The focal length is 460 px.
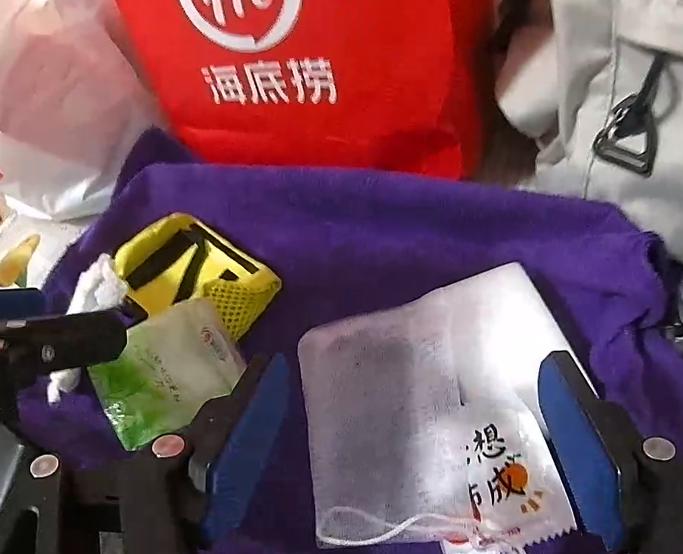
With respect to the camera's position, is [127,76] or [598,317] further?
[127,76]

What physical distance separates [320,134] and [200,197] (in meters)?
0.10

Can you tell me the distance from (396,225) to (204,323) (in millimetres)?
122

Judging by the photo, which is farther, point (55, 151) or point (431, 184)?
point (55, 151)

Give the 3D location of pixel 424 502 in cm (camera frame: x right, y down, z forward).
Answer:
(3.0, 9.1, 16.4)

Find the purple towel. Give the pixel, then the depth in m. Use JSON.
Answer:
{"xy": [375, 225], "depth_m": 0.267}

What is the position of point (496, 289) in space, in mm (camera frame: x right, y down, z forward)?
(69, 6, 195)

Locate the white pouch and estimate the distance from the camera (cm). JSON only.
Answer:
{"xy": [434, 402], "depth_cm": 18.1}

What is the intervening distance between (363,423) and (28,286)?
0.32m

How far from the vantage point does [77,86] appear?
11.20 inches

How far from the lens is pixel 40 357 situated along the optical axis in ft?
0.40

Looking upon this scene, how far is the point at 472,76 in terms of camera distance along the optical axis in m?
0.23

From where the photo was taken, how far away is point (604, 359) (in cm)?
16.4

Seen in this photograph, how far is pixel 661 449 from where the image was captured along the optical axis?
6.4 centimetres

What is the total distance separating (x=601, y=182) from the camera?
20.2 cm

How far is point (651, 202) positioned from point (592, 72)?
74mm

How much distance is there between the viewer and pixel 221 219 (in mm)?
301

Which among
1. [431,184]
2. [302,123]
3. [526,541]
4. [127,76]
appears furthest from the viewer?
[127,76]

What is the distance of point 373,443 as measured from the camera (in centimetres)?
19.1
